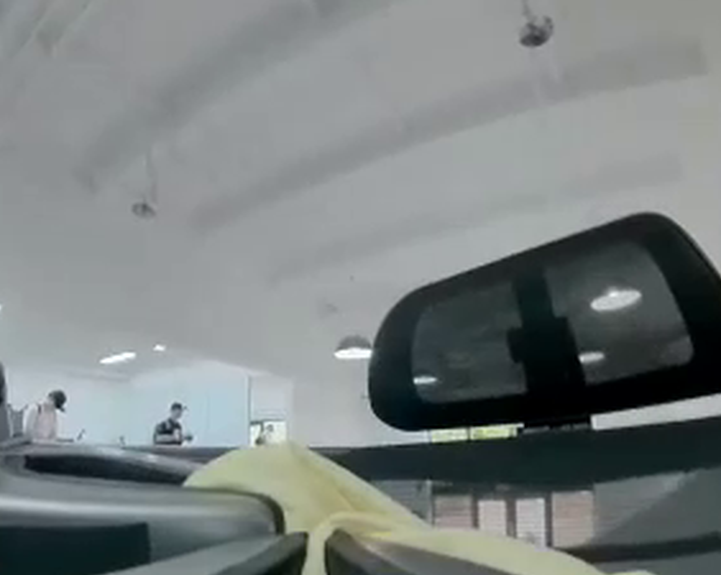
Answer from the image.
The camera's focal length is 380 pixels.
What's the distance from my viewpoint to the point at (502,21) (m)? 2.558
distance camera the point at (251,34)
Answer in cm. 247.9
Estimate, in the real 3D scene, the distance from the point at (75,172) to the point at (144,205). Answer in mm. 1254
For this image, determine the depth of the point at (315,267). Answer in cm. 556.0
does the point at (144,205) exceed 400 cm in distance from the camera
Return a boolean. false
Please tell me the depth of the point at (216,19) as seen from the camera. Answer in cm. 230.5
